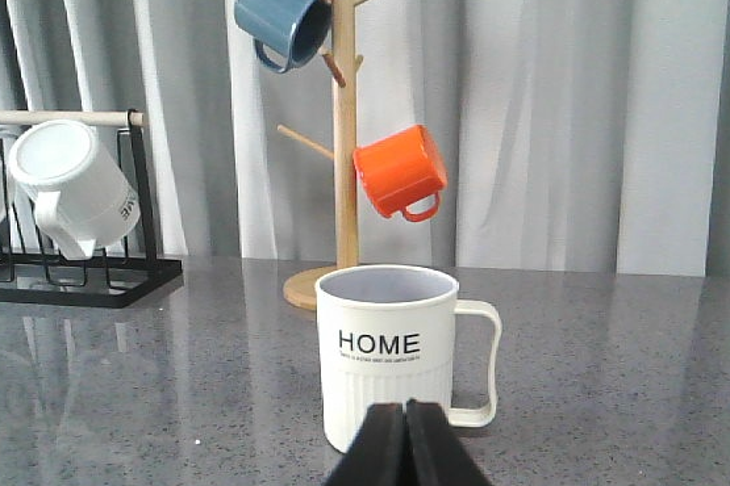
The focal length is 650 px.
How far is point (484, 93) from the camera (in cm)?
70.9
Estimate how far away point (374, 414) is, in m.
0.11
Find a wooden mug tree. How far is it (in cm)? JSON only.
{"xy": [343, 62], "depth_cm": 60.2}
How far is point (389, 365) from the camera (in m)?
0.35
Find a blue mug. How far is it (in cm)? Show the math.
Position in the image: (288, 25)
Edges: (249, 33), (326, 33)
Size in the image = 326 - 249 = 77 px
Physical size: about 7.2 cm
Distance from the camera = focal length * physical size / size in the image = 650 * 7.2 / 77 = 60.8 cm
